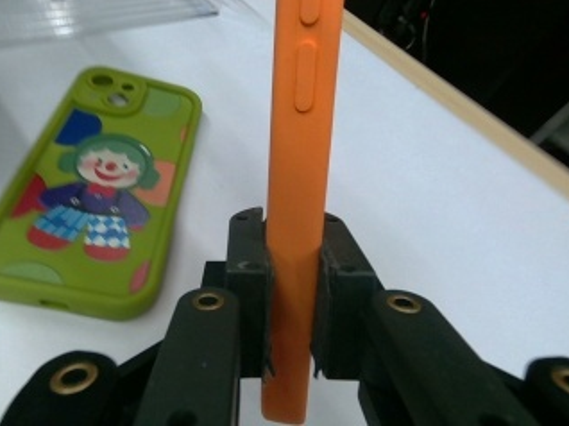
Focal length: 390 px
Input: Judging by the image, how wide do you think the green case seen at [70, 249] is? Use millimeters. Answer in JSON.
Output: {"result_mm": 74}
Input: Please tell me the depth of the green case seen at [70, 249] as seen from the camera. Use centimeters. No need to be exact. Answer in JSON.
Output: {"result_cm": 16}
